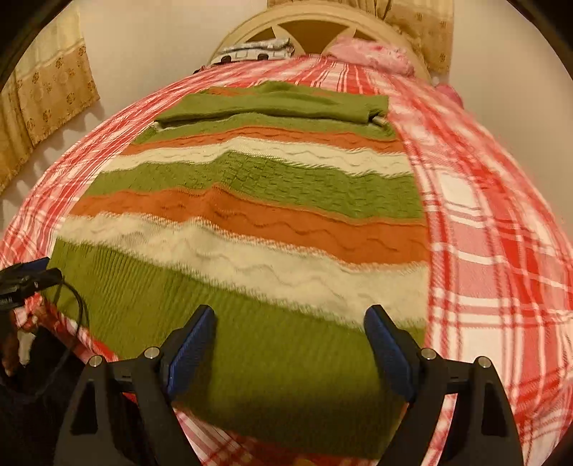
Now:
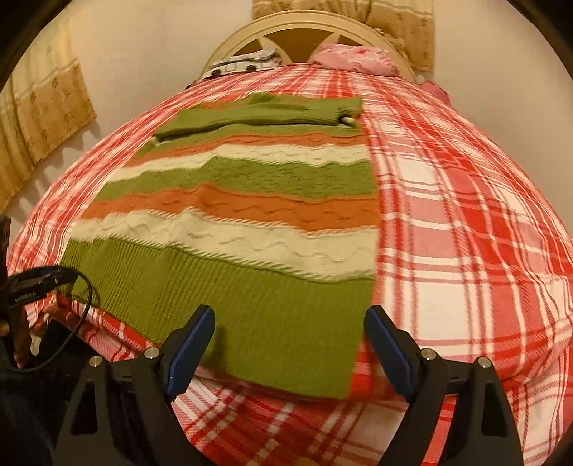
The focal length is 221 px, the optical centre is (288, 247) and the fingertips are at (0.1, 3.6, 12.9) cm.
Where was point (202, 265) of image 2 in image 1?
[214, 298]
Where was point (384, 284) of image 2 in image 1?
[433, 333]
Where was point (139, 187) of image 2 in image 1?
[135, 182]
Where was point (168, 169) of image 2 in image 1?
[169, 162]
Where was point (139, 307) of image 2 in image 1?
[136, 339]
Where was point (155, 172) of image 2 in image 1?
[154, 164]
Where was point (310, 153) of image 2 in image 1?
[345, 157]
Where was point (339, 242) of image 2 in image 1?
[387, 281]
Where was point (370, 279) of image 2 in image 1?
[422, 331]
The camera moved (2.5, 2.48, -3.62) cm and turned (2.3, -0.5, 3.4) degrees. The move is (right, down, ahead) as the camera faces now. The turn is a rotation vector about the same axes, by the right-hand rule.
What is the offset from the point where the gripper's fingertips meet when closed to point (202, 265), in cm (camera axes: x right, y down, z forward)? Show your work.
Same point in image 1: (214, 298)
Lens distortion: small
Without the rotation = (214, 298) rotated by (-2.3, 0.5, -3.4) degrees = (219, 312)
Disparity in y = 312 - 265 = 47 px
Pixels from centre = 312 - 247 = 65 px
Depth = (focal length × move down - pixels from centre × move ahead) / disparity = (221 × 2.48 - 65 × (-3.62)) / 47 = (548.08 - (-235.3)) / 47 = 783.38 / 47 = 16.7 cm
Right of the camera ≈ -7.0 cm
Down from the camera ≈ 1.5 cm
From the fingertips = (right, down, depth) - fingertips = (-7.0, 1.5, 16.7) - (0.1, 3.6, 12.9) = (-7.1, -2.1, 3.8) cm
Between the fingers? no
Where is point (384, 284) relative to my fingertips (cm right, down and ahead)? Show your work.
Same point in image 1: (433, 333)
Lens distortion: too large to triangulate
Estimated depth ≈ 13.7 cm
Right of the camera ≈ 6.5 cm
Down from the camera ≈ 2.5 cm
From the fingertips = (right, down, depth) - fingertips = (6.5, 2.5, 13.7) - (0.1, 3.6, 12.9) = (6.4, -1.1, 0.8) cm
Between the fingers? no
